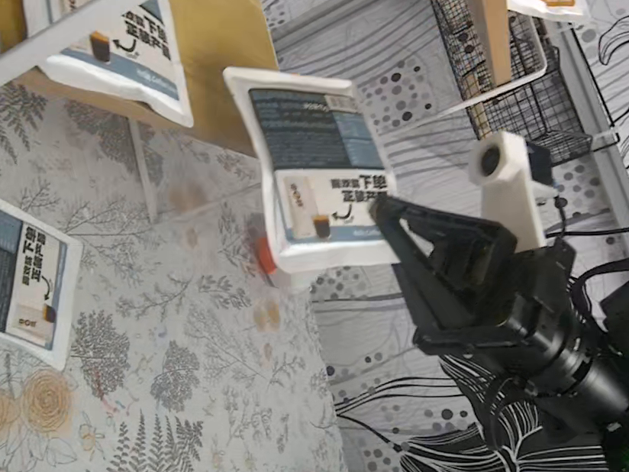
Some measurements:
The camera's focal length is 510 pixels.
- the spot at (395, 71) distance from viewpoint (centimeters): 87.6
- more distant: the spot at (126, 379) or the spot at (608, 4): spot at (608, 4)
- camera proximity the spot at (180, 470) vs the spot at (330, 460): spot at (180, 470)
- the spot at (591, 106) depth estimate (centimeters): 73.8
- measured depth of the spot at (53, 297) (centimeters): 35.6
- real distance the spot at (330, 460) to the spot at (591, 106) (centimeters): 57.9
